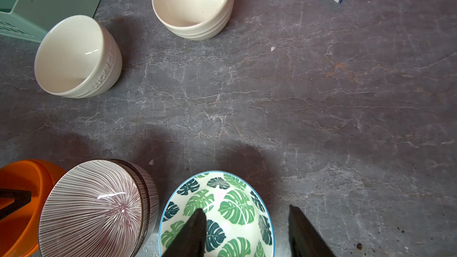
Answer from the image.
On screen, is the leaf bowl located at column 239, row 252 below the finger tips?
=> yes
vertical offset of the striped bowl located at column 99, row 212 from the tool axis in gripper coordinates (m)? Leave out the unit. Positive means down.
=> 0.111
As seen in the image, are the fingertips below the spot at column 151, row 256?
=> no
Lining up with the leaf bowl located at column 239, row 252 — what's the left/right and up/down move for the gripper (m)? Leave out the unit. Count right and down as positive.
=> -0.006, 0.136
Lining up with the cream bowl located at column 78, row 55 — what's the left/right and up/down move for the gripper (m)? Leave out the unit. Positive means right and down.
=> -0.278, -0.045
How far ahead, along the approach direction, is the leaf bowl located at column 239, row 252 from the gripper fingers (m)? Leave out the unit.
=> 0.057
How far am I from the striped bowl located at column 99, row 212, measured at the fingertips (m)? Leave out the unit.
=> 0.231
